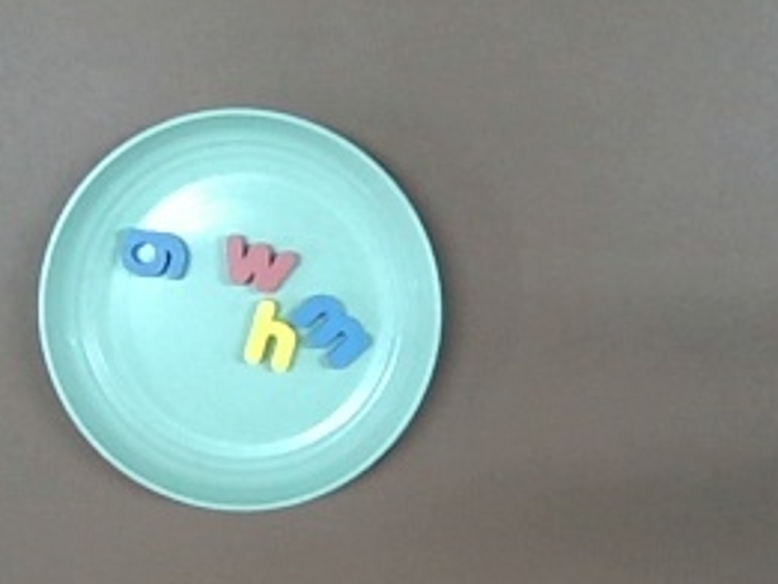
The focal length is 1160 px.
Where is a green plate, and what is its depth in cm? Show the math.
Location: (162, 445)
Edge pixels: (239, 108), (239, 511)
Apparent size = 511 − 108 = 403 px
Physical size ≈ 20.0 cm
Distance from the camera = focal length × physical size ÷ apparent size = 1160 × 20.0 ÷ 403 = 57.6 cm
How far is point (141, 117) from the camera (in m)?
0.580
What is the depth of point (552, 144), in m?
0.587
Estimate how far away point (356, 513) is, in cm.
61.8
